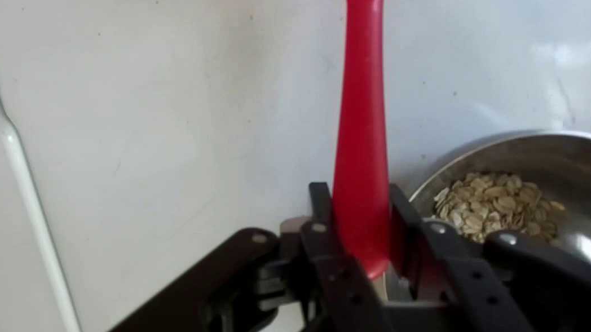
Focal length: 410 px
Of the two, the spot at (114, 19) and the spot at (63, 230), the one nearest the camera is the spot at (114, 19).
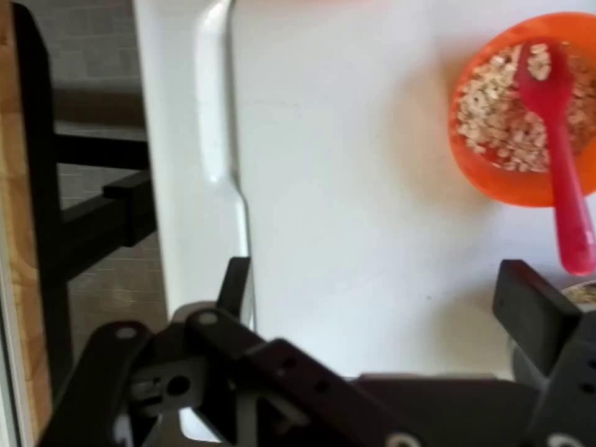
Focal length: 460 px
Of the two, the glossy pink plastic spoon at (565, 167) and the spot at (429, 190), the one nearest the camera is the glossy pink plastic spoon at (565, 167).
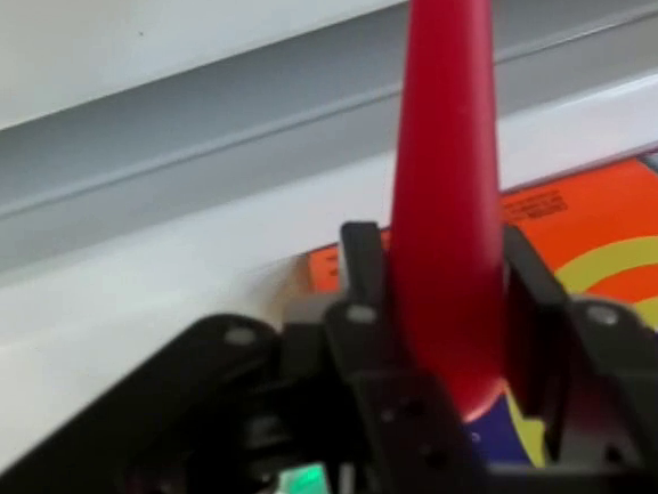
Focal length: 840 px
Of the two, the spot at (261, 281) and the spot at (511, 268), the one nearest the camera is the spot at (511, 268).
